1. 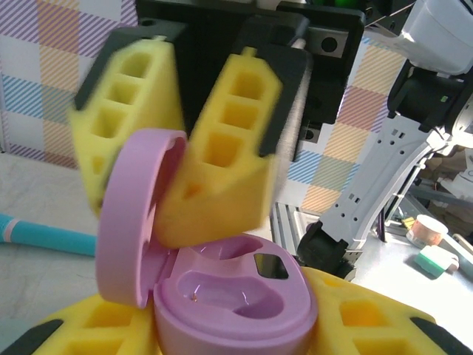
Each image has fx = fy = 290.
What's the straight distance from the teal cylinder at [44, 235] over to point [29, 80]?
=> About 43.2 cm apart.
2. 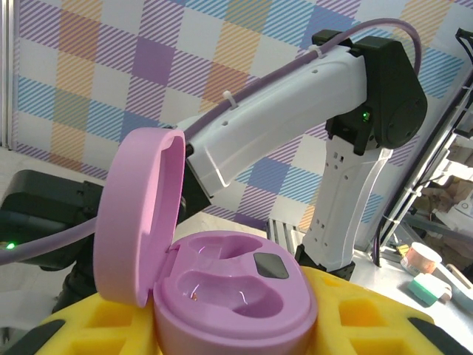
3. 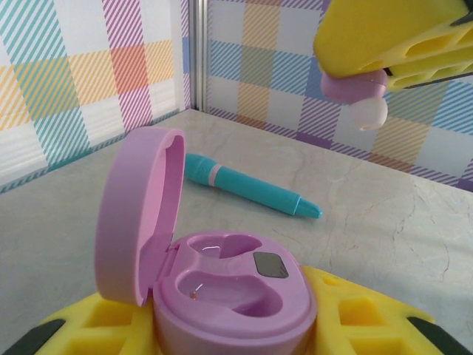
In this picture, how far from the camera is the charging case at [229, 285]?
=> That's 7.1 cm.
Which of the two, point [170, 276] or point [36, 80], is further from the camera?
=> Probably point [36, 80].
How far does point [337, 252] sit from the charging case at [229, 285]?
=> Looks like 34.2 cm.
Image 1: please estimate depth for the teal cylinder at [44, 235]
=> 45.5 cm.
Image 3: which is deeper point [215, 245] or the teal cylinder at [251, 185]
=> The teal cylinder at [251, 185] is deeper.
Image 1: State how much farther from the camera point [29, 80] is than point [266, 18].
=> That's about 57.8 cm.
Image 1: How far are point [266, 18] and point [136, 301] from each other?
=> Just about 9.6 cm.
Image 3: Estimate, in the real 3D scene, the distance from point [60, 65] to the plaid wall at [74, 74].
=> About 2.7 cm.
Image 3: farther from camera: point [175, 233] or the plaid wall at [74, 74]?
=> The plaid wall at [74, 74] sits farther back.
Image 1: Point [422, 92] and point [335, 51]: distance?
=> Best guess: 32.9 cm.
